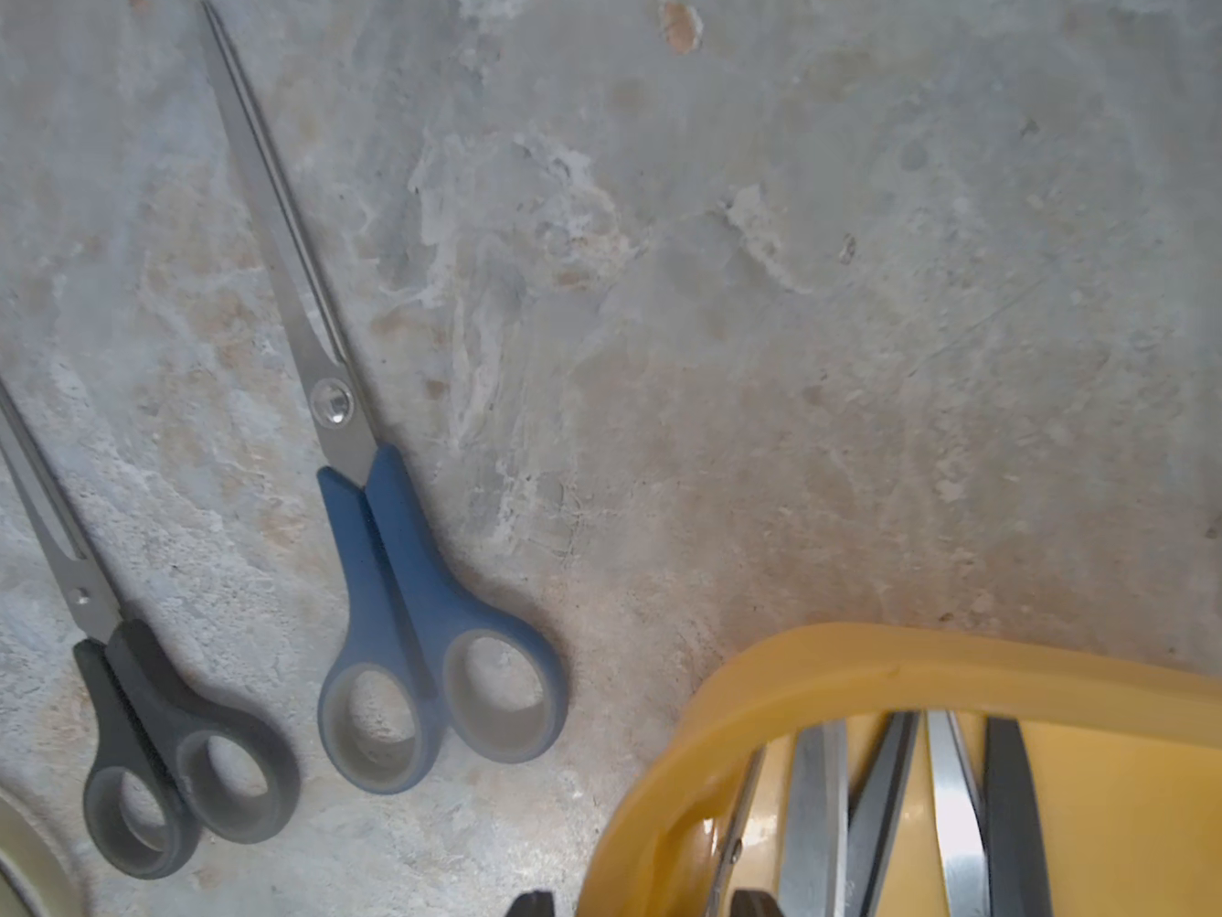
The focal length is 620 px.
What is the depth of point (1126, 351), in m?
0.13
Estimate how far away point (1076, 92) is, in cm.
12.1
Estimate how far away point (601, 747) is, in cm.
16.2
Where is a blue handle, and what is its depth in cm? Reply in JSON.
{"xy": [420, 620], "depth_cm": 15.5}
